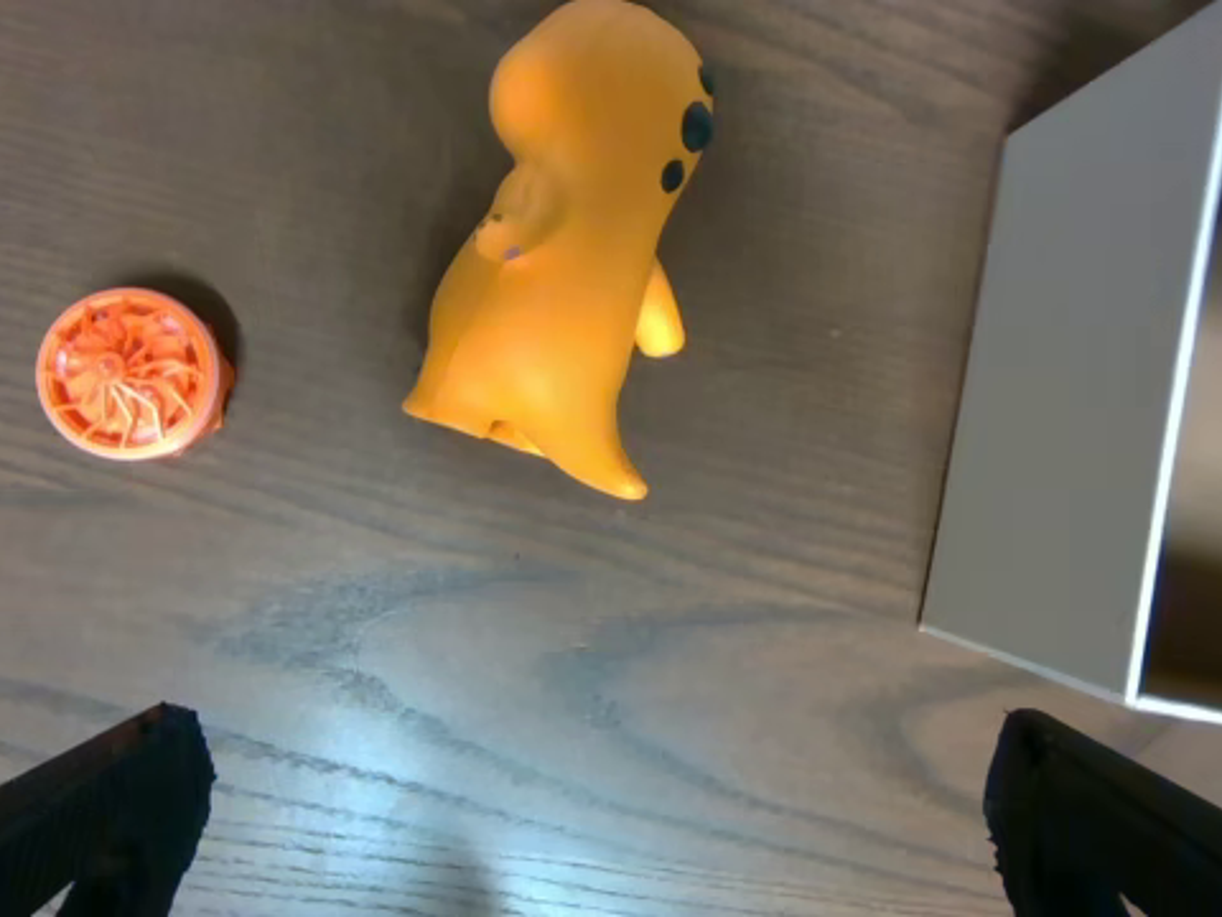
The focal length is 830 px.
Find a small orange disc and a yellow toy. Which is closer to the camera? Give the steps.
Small orange disc: at (136, 378), depth ≈ 24.5 cm
Yellow toy: at (556, 291), depth ≈ 22.0 cm
Comparison: 22.0 < 24.5
Answer: yellow toy
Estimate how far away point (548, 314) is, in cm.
22.0
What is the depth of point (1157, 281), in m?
0.213
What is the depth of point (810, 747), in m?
0.297
